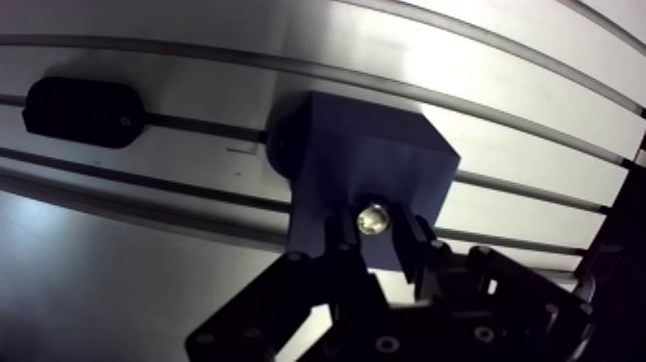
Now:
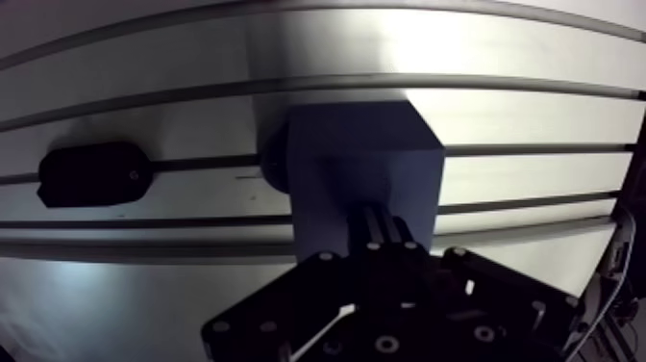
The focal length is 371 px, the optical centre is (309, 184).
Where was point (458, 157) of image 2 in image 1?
hidden
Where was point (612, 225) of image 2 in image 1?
[574, 282]
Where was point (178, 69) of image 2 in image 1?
[203, 25]
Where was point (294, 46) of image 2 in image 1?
[323, 33]
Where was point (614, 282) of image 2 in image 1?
hidden
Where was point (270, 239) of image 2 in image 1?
[244, 221]
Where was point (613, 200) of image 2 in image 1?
[579, 258]
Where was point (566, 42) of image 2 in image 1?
[569, 96]
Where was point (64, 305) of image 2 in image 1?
[11, 247]
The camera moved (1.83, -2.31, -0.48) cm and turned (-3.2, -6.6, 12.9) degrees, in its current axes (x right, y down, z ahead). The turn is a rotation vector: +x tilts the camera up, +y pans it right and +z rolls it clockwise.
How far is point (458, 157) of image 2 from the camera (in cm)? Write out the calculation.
Match in image 1: hidden, so can't triangulate
Depth ≈ 24.4 cm
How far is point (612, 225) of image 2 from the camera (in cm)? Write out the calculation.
Match in image 1: (574, 282)
Lens distortion: too large to triangulate
Depth ≈ 26.7 cm
